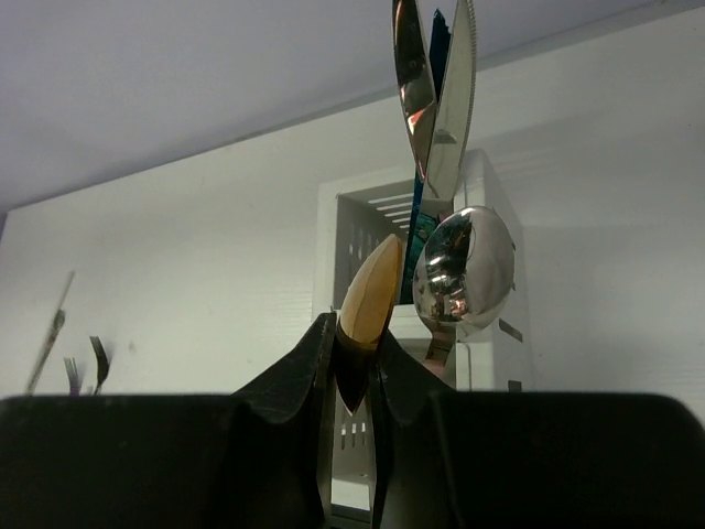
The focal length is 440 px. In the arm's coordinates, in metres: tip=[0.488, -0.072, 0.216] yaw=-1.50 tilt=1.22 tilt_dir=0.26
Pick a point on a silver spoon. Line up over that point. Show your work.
Silver spoon: at (464, 274)
Where the gripper would land: (429, 350)
Gap right in the image: about 0.028 m
Gap up in the image: about 0.027 m
Image right, in the arm's axes = (cos(yaw), sin(yaw)) = (cos(-1.50), sin(-1.50)) = (0.071, -0.997)
Image up, in the arm's axes = (-sin(yaw), cos(yaw)) = (0.997, 0.071)
Move = gap right * image right + gap up * image up = 0.028 * (0.071, -0.997) + 0.027 * (0.997, 0.071) = (0.029, -0.026) m
New position = tip + move = (0.488, -0.072) + (0.029, -0.026) = (0.517, -0.098) m
Distance to move = sqrt(0.029^2 + (-0.026)^2) = 0.039 m
Already lined up (within 0.02 m)? 0.039 >= 0.02, so no
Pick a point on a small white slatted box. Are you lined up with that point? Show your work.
Small white slatted box: at (366, 208)
Where the gripper would land: (429, 350)
Gap right in the image: about -0.047 m
Gap up in the image: about 0.100 m
Image right, in the arm's axes = (cos(yaw), sin(yaw)) = (cos(-1.50), sin(-1.50)) = (0.071, -0.997)
Image up, in the arm's axes = (-sin(yaw), cos(yaw)) = (0.997, 0.071)
Move = gap right * image right + gap up * image up = -0.047 * (0.071, -0.997) + 0.100 * (0.997, 0.071) = (0.096, 0.054) m
New position = tip + move = (0.488, -0.072) + (0.096, 0.054) = (0.584, -0.018) m
Distance to move = sqrt(0.096^2 + 0.054^2) = 0.110 m
Lined up (within 0.02 m)? 0.110 >= 0.02, so no
